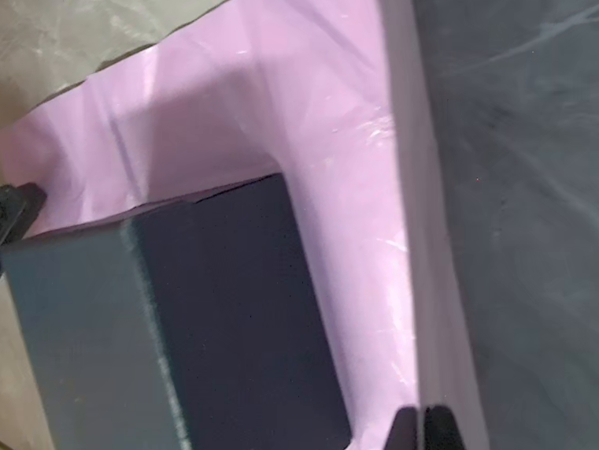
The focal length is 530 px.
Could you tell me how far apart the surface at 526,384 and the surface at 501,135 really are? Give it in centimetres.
About 8.9 cm
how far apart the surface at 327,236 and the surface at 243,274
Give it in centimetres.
About 3.9 cm
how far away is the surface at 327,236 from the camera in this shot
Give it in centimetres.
About 24.9 cm
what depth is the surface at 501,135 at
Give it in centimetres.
About 17.2 cm
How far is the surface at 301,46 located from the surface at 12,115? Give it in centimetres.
About 31.4 cm
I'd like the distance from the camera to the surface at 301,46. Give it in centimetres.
About 22.6 cm
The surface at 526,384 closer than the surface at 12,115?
Yes
